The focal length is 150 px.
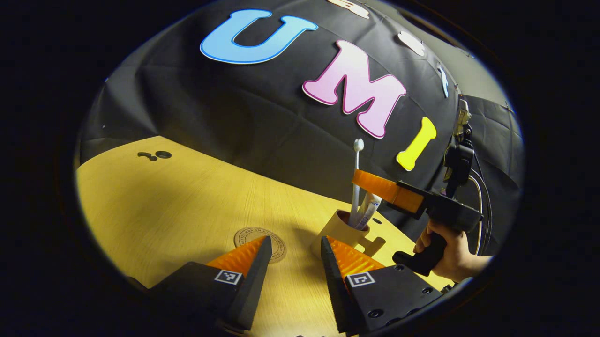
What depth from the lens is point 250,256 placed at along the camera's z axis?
101mm

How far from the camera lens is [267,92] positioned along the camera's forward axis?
1.167ft

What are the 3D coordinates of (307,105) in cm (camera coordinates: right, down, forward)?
(2.3, -22.2, 39.6)

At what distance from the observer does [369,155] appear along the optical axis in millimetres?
519

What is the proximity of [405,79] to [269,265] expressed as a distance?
0.80m

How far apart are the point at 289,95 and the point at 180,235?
438mm

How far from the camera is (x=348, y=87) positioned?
0.38m

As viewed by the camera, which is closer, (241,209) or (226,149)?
(241,209)

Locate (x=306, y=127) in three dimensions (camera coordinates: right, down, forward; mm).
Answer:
(20, -155, 433)

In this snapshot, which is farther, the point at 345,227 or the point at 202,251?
the point at 345,227

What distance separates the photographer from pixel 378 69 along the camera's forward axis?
36.1 centimetres

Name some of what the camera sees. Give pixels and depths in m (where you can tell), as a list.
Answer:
- worktop [163,201]
- cup [338,230]: 0.226 m

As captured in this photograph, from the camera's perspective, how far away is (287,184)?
541mm

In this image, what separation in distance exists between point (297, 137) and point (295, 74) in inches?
8.74

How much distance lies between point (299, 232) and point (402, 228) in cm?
85.2

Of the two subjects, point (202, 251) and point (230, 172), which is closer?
point (202, 251)

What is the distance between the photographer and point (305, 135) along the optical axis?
0.45 meters

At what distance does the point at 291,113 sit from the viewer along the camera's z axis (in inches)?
15.84
